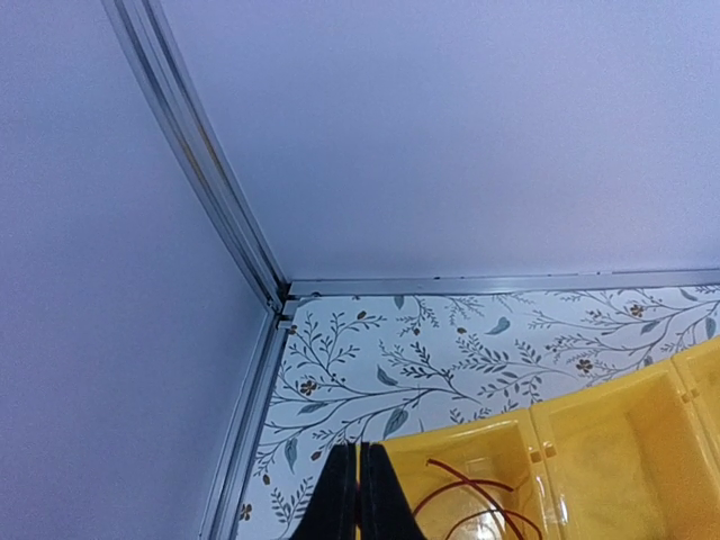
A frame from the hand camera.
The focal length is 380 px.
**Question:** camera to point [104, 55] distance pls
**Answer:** That's 8.6 inches.

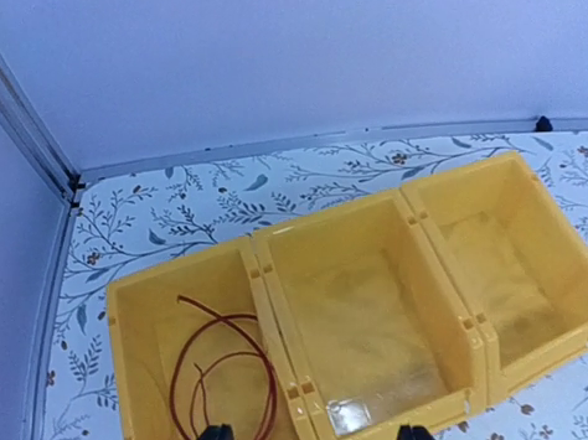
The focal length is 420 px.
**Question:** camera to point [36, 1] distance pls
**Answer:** That's 12.3 inches.

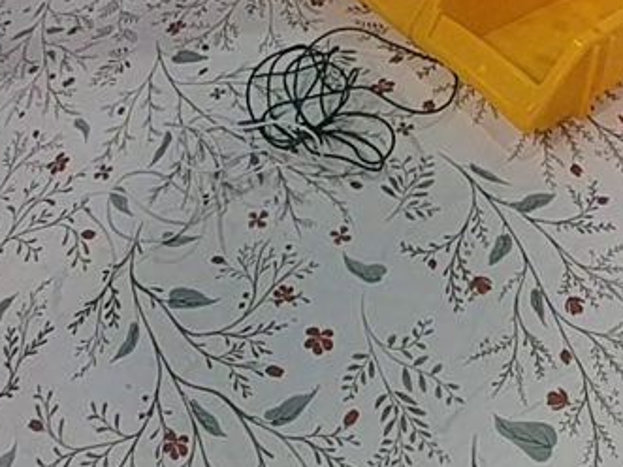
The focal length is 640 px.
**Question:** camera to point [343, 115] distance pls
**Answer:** That's 17.2 inches.

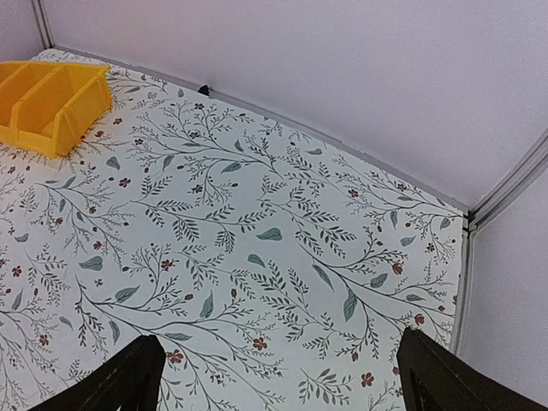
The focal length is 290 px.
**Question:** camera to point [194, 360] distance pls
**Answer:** That's 10.4 inches.

